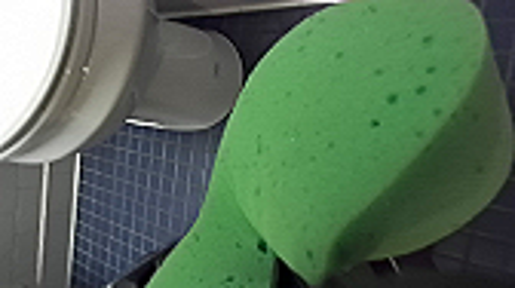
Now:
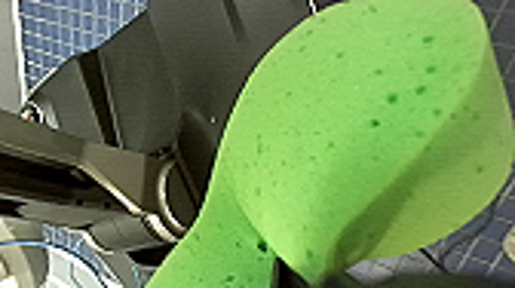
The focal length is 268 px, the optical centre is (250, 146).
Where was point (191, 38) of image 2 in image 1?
out of view
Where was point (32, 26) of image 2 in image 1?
[91, 197]
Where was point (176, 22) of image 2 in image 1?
out of view
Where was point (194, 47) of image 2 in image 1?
out of view
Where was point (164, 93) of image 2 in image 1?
out of view
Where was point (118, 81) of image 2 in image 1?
out of view
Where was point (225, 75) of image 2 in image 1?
out of view
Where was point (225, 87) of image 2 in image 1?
out of view
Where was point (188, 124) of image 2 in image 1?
out of view
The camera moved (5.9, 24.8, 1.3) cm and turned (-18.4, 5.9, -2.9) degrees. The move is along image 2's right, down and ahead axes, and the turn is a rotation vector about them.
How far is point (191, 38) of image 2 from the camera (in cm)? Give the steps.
Match in image 1: out of view, so can't triangulate
Depth ~ 38.1 cm
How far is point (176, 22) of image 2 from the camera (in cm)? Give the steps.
Match in image 1: out of view, so can't triangulate
Depth ~ 38.6 cm
